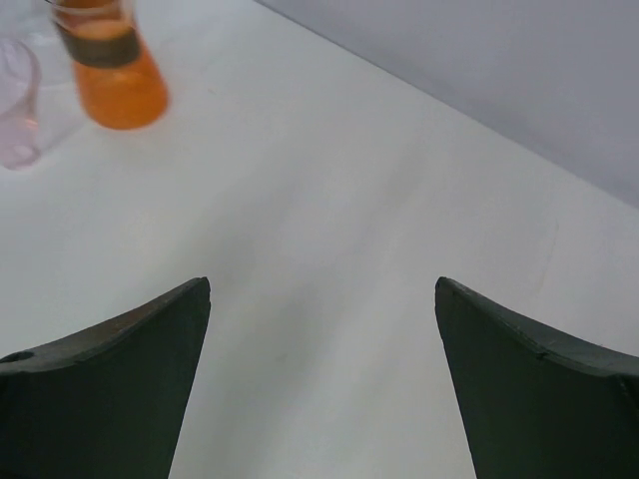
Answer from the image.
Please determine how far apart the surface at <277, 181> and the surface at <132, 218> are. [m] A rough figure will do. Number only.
0.15
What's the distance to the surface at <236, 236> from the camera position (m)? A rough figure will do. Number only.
0.38
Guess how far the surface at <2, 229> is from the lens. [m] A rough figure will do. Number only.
0.34
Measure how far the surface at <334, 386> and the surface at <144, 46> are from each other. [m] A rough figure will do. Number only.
0.36
